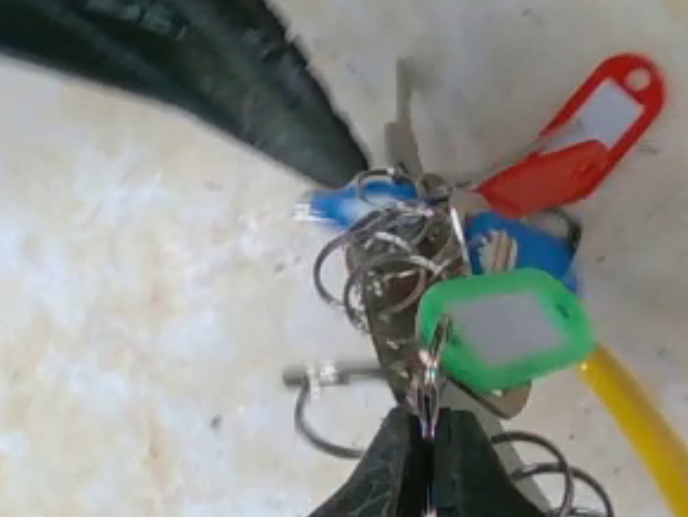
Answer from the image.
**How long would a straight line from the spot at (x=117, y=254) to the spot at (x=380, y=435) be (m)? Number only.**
0.174

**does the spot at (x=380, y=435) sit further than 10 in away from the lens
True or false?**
false

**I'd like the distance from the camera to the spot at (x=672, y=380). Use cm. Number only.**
25.9

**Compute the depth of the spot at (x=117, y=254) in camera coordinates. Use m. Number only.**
0.286

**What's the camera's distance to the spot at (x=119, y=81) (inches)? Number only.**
5.9

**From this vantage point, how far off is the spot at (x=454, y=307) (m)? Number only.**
0.157

